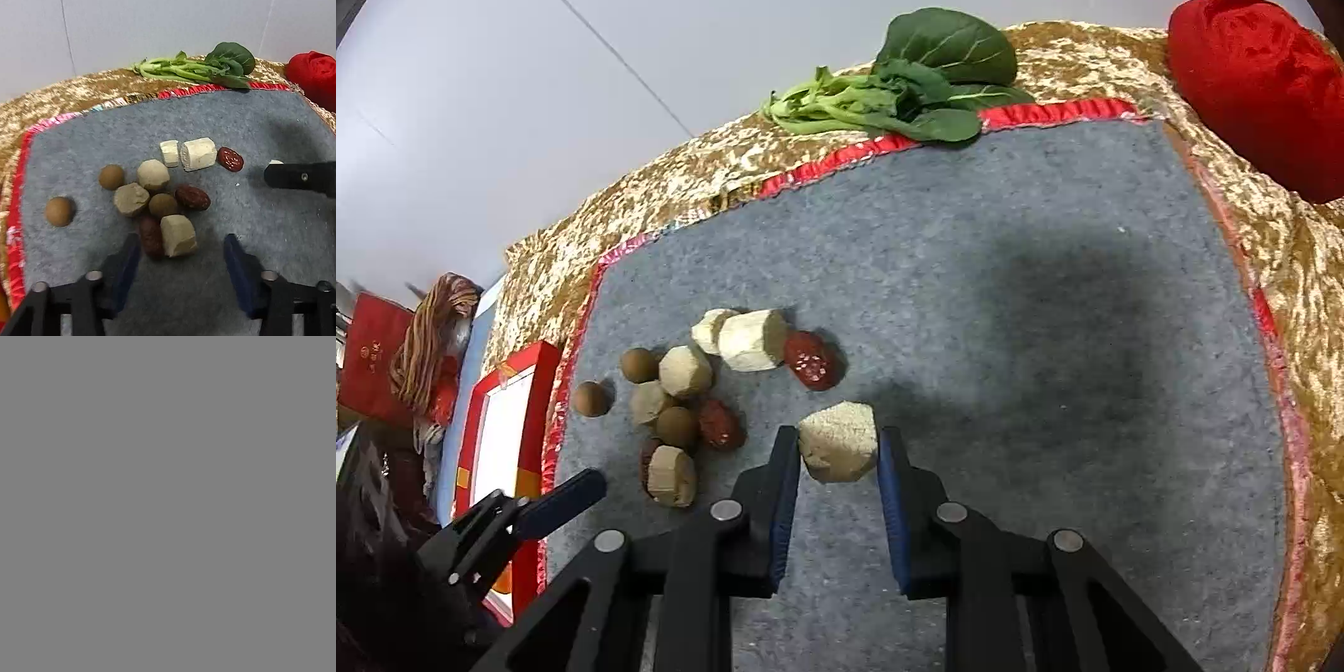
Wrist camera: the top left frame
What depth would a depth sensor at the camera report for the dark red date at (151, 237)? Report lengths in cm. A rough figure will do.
It's 13 centimetres away.
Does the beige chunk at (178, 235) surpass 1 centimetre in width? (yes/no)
yes
